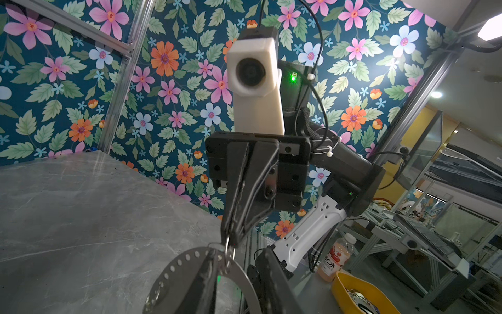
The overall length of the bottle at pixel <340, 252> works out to 198 mm.
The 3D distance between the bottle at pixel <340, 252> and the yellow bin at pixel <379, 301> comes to 255 mm.
